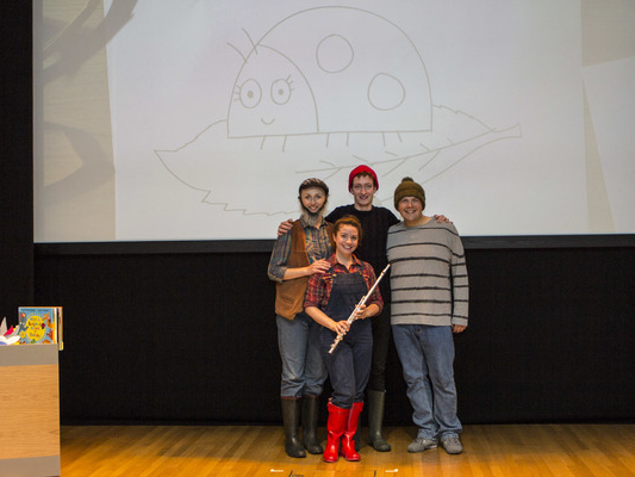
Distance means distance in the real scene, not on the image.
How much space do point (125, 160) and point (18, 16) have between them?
3.46ft

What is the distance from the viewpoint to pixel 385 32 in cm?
400

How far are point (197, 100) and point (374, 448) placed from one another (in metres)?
2.19

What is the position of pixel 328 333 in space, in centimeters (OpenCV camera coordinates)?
(5, 45, 328)

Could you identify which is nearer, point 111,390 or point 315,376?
point 315,376

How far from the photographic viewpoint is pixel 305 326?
3.43m

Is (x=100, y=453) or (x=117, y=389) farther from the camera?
(x=117, y=389)

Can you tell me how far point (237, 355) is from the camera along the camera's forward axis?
4071 millimetres

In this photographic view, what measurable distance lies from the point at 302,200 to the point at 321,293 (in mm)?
470

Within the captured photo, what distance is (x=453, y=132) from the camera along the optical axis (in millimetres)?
3949

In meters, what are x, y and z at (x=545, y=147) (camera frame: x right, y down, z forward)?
(1.28, -0.51, 3.92)

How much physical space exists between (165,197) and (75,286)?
0.78 metres

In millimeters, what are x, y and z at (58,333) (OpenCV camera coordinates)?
(-1118, 410, 2986)

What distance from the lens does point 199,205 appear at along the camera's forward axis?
4036 mm

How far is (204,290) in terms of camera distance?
13.4 feet

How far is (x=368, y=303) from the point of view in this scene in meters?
3.33

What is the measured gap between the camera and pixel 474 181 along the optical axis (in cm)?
393

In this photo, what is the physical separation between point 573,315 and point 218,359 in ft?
6.75

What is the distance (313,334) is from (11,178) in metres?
2.06

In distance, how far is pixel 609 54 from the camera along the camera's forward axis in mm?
3922

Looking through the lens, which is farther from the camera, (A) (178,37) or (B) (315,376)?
(A) (178,37)
